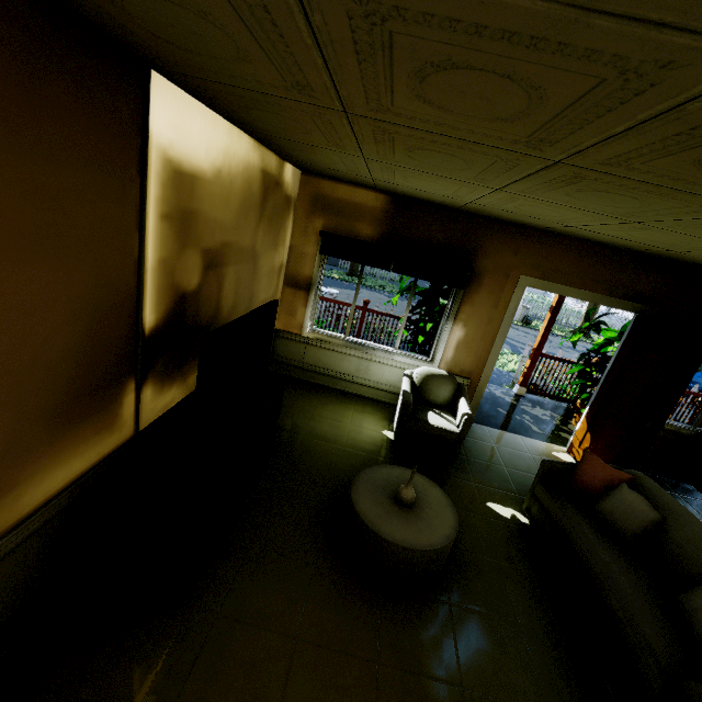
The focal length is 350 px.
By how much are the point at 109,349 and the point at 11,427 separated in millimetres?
563

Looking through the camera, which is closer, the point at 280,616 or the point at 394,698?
the point at 394,698

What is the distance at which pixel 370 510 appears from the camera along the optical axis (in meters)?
2.68

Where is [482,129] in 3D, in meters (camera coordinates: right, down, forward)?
(0.54, -0.90, 1.44)

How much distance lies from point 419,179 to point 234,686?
11.6 feet

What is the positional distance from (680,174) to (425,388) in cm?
324

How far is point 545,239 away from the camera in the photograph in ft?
14.2

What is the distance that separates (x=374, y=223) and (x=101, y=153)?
3359 mm

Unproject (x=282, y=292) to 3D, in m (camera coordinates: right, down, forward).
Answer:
(-0.96, -0.83, 4.94)

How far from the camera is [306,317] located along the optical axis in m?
5.00

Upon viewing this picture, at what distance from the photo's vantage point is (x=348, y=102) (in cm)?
150

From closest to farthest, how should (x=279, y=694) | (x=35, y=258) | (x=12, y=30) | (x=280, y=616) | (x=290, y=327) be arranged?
(x=12, y=30) < (x=35, y=258) < (x=279, y=694) < (x=280, y=616) < (x=290, y=327)

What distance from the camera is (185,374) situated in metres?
2.84

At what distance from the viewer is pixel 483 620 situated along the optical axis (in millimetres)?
2455

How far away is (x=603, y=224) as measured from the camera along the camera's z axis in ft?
9.50

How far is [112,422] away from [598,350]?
21.5ft

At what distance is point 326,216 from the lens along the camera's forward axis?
179 inches

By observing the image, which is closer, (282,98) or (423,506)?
(282,98)

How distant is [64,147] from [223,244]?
1.51 meters

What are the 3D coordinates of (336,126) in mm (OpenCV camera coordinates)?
(-81, -1234, 1931)

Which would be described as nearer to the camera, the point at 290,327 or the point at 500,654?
the point at 500,654

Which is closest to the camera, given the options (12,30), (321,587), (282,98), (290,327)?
(12,30)

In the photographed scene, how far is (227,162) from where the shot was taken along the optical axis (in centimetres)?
263
